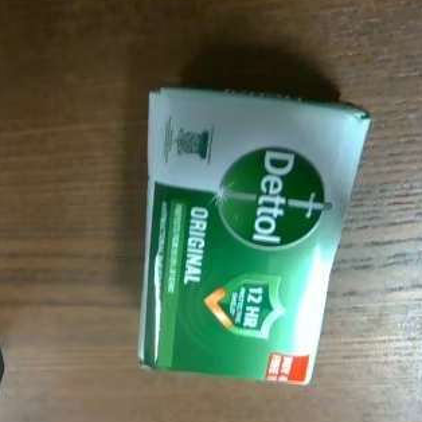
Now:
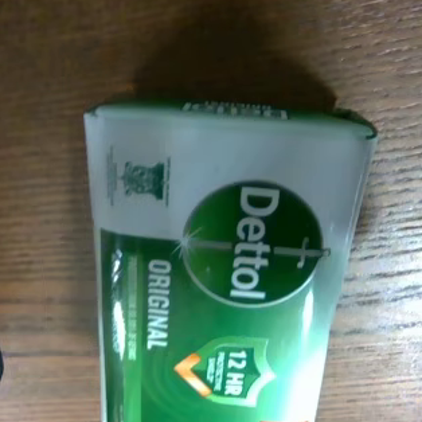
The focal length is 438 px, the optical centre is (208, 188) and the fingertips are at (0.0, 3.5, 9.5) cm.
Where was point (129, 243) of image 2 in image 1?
[177, 193]
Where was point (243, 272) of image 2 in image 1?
[264, 220]
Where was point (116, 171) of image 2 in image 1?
[172, 135]
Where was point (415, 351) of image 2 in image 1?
[402, 313]
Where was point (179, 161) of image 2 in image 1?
[220, 130]
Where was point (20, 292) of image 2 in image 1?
[73, 248]
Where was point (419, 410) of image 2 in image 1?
[405, 368]
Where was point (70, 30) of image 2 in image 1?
[135, 33]
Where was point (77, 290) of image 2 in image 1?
[121, 248]
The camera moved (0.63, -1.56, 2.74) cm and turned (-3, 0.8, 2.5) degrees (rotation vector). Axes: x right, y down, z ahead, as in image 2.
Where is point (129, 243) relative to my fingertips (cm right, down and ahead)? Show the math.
Match in image 1: (177, 193)
Lens distortion: small
Without the rotation = (177, 193) rotated by (3, -0.8, -2.5) degrees = (171, 172)
Shift in y = 172 - 243 = -71 px
Pixels from centre = 172 - 188 = -16 px
Depth = (focal length * move down - pixels from centre * move ahead) / shift = (438 * (-1.56) - (-16) * 2.74) / (-71) = (-683.28 - (-43.84)) / (-71) = -639.44 / (-71) = 9.0 cm
Right of the camera = (x - centre x) * depth / focal length = (129 - 208) * 9.0 / 438 = -1.6 cm
Down from the camera = (y - centre y) * depth / focal length = (243 - 188) * 9.0 / 438 = 1.1 cm
Offset = (right, down, depth) - fingertips = (-1.6, 1.1, 9.0) - (0.0, 3.5, 9.5) = (-1.6, -2.4, -0.5) cm
If I closed now, would that point be between the fingertips? no
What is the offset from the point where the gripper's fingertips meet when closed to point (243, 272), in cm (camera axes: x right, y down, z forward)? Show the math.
Match in image 1: (264, 220)
Lens distortion: small
Without the rotation = (264, 220) rotated by (3, -0.8, -2.5) degrees = (259, 195)
Shift in y = 195 - 272 = -77 px
Pixels from centre = 195 - 188 = 7 px
Depth = (focal length * move down - pixels from centre * move ahead) / shift = (438 * (-1.56) - 7 * 2.74) / (-77) = (-683.28 - 19.18) / (-77) = -702.46 / (-77) = 9.1 cm
Right of the camera = (x - centre x) * depth / focal length = (243 - 208) * 9.1 / 438 = 0.7 cm
Down from the camera = (y - centre y) * depth / focal length = (272 - 188) * 9.1 / 438 = 1.7 cm
Offset = (right, down, depth) - fingertips = (0.7, 1.7, 9.1) - (0.0, 3.5, 9.5) = (0.7, -1.8, -0.4) cm
If I closed now, would that point be between the fingertips? maybe
